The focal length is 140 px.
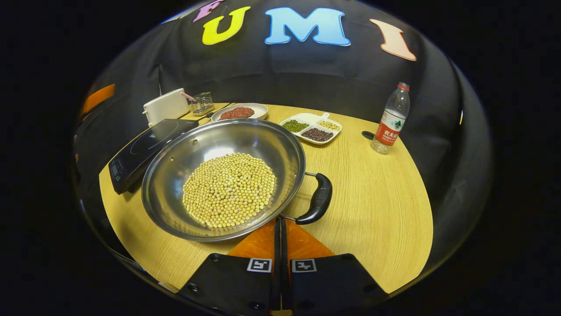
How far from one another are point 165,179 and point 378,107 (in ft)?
2.380

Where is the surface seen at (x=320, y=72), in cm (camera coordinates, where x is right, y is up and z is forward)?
(15.5, 40.4, 44.0)

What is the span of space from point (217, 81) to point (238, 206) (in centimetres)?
76.4

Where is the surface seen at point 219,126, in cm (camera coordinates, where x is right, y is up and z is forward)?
(-13.4, 8.7, 27.4)

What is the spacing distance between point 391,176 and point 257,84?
65.5cm

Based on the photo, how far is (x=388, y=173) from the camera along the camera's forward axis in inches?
10.16

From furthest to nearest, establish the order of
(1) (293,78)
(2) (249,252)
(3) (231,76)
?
(3) (231,76) > (1) (293,78) > (2) (249,252)

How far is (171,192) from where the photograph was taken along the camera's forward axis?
18.9 centimetres

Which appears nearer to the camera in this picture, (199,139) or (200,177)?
(200,177)

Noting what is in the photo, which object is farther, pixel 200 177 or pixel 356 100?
pixel 356 100

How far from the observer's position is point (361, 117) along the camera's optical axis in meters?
0.505

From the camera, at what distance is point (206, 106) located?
546 millimetres

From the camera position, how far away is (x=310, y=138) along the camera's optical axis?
35.0 cm

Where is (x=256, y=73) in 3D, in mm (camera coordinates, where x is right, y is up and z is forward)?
(-116, 459, 523)

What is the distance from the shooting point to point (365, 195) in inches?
8.63

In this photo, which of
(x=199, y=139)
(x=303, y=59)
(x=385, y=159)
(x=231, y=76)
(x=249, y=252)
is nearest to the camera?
(x=249, y=252)

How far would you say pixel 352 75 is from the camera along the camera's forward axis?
15.81 inches

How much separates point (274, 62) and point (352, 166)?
0.561 m

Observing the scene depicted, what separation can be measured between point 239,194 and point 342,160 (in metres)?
0.232

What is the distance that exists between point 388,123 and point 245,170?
1.167 ft

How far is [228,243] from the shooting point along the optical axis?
0.514 ft

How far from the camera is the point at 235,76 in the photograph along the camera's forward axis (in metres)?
0.555

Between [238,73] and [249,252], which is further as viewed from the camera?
[238,73]
